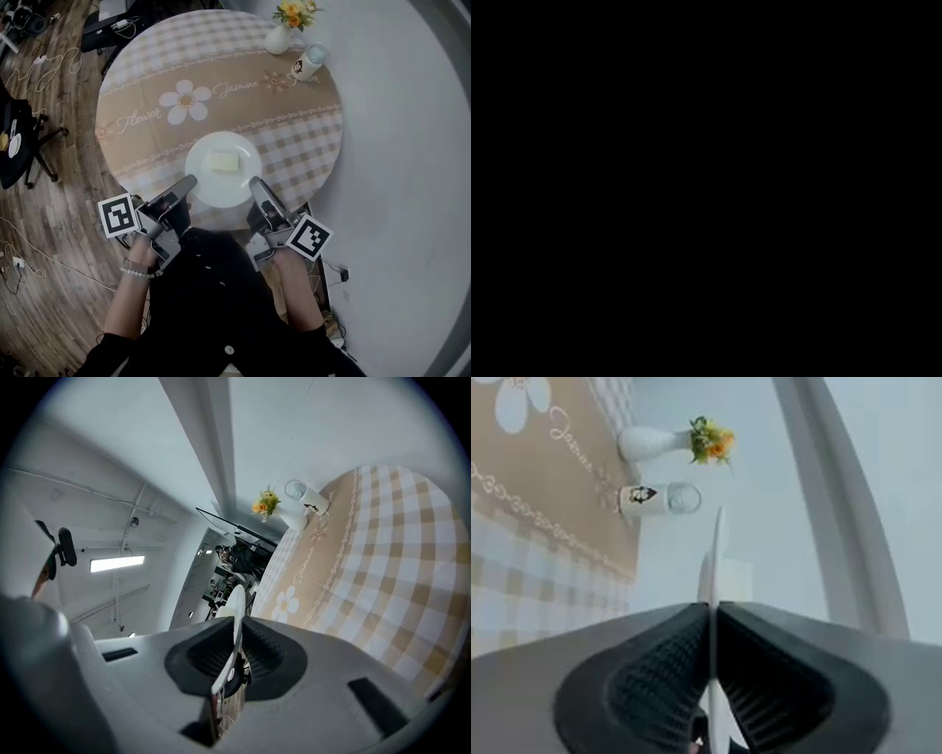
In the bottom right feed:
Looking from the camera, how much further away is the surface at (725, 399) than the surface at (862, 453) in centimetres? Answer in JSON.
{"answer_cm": 23.4}
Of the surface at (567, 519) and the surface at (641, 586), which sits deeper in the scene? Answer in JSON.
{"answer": "surface at (641, 586)"}
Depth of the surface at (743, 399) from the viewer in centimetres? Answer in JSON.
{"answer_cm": 99.8}
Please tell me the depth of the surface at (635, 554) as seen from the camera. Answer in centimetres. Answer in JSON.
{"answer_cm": 84.2}
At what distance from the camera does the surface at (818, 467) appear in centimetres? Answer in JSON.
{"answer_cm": 92.4}
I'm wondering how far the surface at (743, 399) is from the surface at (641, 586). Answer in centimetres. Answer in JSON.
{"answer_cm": 85.5}
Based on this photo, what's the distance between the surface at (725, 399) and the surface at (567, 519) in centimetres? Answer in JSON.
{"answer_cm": 90.6}
